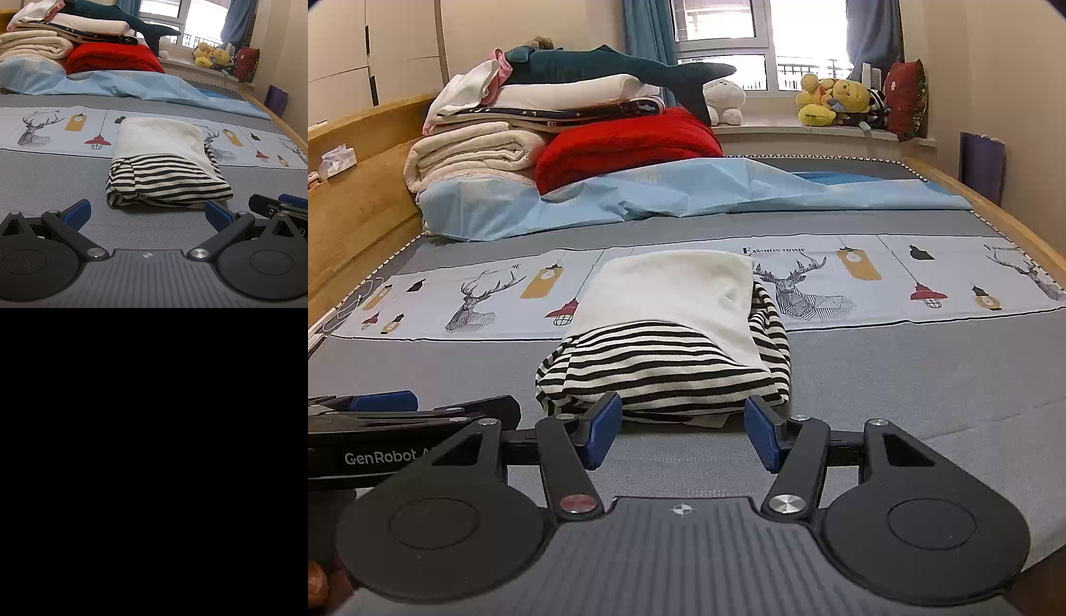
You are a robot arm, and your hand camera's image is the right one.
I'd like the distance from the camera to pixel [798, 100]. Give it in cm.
The depth is 132 centimeters.

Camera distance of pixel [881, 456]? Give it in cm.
Roughly 7 centimeters from the viewpoint.

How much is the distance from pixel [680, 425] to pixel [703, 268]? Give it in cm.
22 centimeters

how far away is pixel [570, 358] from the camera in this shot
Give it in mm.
Approximately 363 millimeters.

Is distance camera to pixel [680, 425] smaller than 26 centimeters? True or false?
False

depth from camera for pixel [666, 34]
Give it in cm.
The camera is 154 centimeters from pixel [666, 34].

